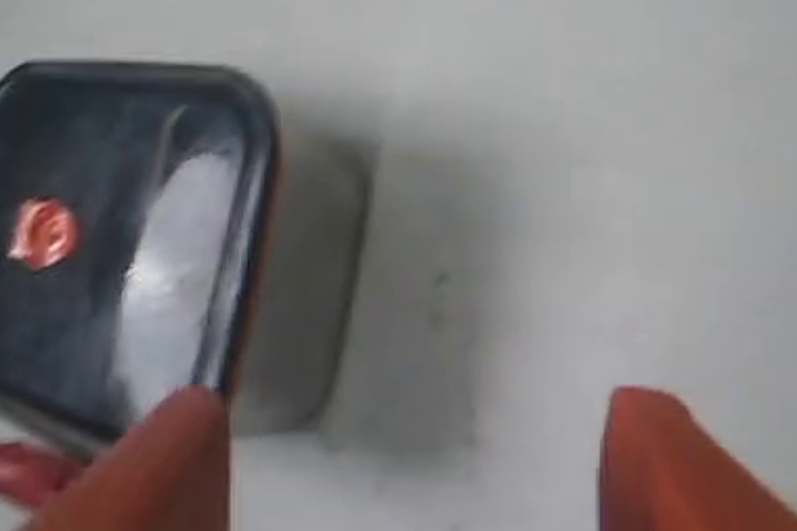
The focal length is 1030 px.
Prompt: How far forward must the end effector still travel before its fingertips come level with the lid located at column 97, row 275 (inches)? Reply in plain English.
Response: The remaining forward travel before the fingers are even with the lid located at column 97, row 275 is 10.7 inches.

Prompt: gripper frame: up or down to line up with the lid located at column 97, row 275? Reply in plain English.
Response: To aim directly at the lid located at column 97, row 275, the end effector must shift, in its own frame, down.

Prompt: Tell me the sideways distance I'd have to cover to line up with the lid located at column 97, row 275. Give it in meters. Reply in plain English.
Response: The off-center distance of the lid located at column 97, row 275 from the gripper centerline is 0.126 meters to the left.

